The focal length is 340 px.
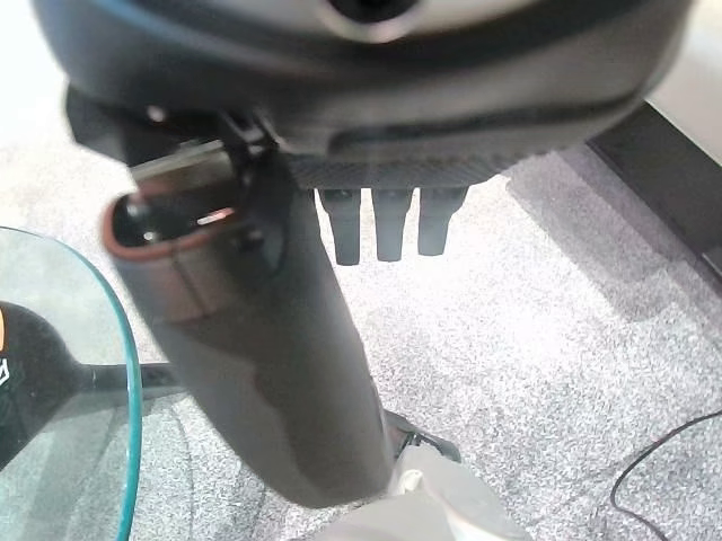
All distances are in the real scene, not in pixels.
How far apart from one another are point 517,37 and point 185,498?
0.71 meters

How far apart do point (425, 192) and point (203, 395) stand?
0.08 m

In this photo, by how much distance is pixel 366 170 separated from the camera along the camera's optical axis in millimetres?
74

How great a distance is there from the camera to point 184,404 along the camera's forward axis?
0.62m

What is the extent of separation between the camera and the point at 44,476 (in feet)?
1.94

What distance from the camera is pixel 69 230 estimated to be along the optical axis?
770 mm

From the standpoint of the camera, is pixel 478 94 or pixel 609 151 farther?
pixel 609 151

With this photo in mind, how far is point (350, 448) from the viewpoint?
0.09m

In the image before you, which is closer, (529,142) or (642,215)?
(529,142)

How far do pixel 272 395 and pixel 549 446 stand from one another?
1.891 feet

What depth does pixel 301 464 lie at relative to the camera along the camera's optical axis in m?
0.09

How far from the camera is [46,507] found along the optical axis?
22.66 inches

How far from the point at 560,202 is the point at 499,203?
0.355ft

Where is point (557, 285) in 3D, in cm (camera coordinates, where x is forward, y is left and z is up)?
(57.9, -34.0, -0.5)

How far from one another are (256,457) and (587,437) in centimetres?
59.1

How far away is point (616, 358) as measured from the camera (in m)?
0.53

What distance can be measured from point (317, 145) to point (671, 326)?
69.7 centimetres

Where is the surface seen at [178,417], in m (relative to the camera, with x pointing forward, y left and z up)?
(0.609, 0.326, -0.243)

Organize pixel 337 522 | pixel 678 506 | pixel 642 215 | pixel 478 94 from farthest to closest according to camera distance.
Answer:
pixel 642 215
pixel 678 506
pixel 337 522
pixel 478 94

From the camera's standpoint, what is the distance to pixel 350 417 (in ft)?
0.29

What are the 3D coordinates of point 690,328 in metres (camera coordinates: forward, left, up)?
(0.529, -0.524, -0.072)

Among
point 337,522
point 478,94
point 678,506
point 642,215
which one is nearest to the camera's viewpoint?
point 478,94

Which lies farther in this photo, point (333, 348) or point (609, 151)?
point (609, 151)
